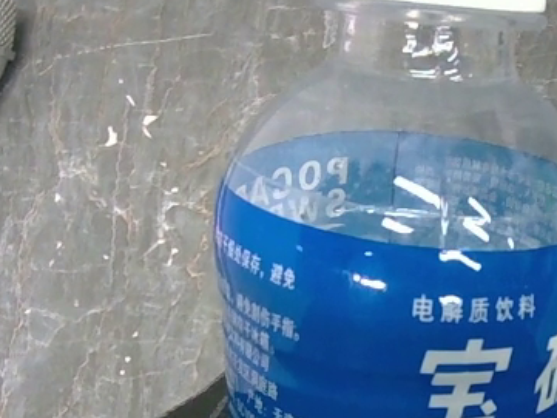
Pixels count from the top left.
Where along the depth axis is point x=459, y=269, counting from the camera? Answer in cm. Just the number.
7.3
Where along the depth axis is point x=64, y=258, counting from the camera? Answer in cm. Just the number.
38.8
Where along the depth axis is point x=59, y=53, counting from the camera? Answer in cm. Just the number.
41.4
